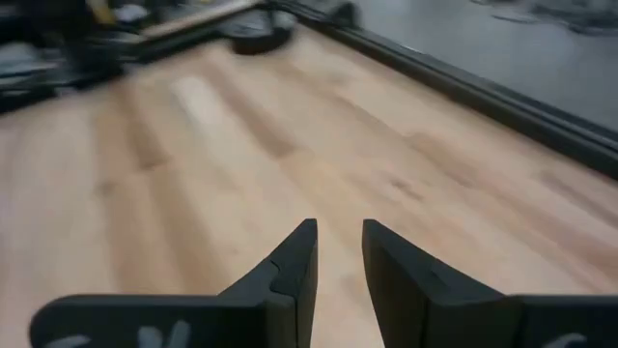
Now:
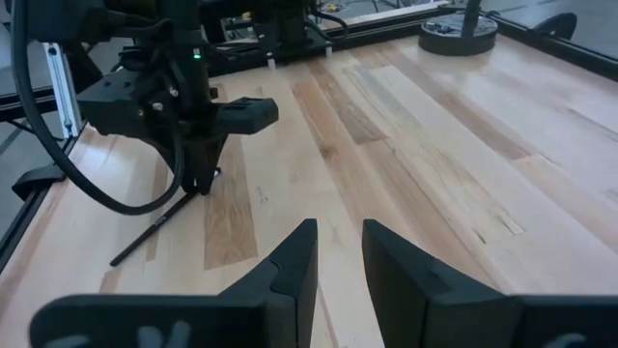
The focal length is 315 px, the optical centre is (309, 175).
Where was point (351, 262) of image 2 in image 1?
hidden
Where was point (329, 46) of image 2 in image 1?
[131, 63]
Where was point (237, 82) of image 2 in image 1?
[27, 121]
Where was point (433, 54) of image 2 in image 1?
[239, 55]
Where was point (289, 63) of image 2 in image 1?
[90, 87]
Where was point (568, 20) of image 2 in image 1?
[347, 8]
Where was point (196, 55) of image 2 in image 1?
moved
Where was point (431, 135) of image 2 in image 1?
[213, 147]
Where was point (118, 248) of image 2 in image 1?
out of view
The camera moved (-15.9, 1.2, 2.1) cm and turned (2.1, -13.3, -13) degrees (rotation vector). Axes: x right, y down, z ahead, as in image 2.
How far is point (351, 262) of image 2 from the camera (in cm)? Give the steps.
Same point in image 1: hidden, so can't triangulate
Estimated depth ≈ 25.3 cm
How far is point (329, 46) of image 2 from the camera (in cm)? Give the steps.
Same point in image 1: (131, 63)
Lens distortion: small
With the camera's turn undone = (131, 63) rotated by (-2.1, 13.3, 13) degrees = (243, 59)
Shift in x = 243 - 329 = -86 px
Pixels from centre = 243 - 309 = -66 px
Depth = (focal length × move right - pixels from centre × move ahead) / shift = (315 × (-15.9) - (-66) × 2.1) / (-86) = (-5008.5 - (-138.6)) / (-86) = -4869.9 / (-86) = 56.6 cm
